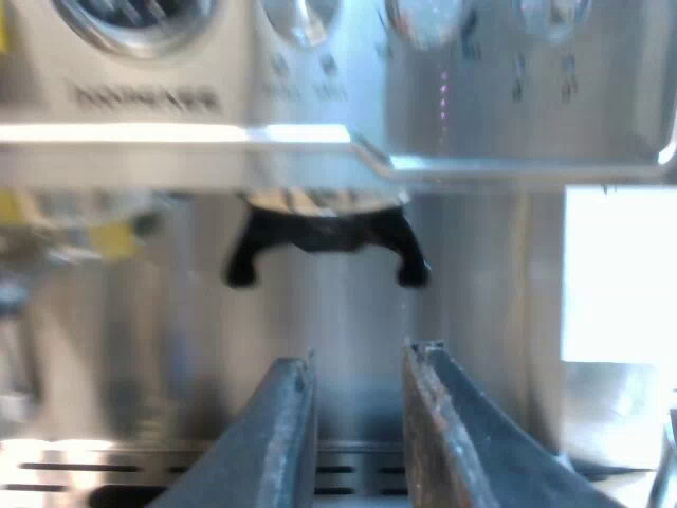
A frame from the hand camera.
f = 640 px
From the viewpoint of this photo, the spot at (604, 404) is 34.4 cm away.
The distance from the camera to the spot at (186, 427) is 34.9 cm.
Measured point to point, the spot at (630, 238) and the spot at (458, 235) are 8.3 cm apart.
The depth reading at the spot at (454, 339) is 33.0 cm.
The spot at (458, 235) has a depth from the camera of 31.4 cm.
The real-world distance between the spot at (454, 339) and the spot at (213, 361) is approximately 12.5 cm.
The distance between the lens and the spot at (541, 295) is 32.4 cm.
